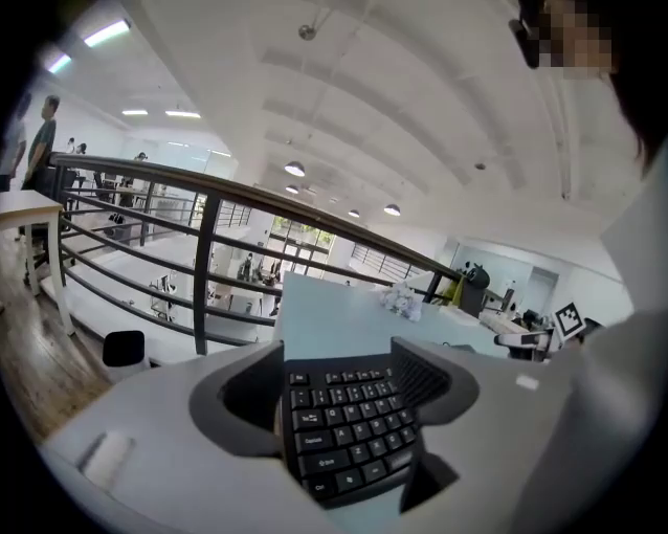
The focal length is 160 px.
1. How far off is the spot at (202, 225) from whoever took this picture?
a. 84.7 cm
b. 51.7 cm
b
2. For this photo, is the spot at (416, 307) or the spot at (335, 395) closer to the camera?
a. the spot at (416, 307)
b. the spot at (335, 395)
b
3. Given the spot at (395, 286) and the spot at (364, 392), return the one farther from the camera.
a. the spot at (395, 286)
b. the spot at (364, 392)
a
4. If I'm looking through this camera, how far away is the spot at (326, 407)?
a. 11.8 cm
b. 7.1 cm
a
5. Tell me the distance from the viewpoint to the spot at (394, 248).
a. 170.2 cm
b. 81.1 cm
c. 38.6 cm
b
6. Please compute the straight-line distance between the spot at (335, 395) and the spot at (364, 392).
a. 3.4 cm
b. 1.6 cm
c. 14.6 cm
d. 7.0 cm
a
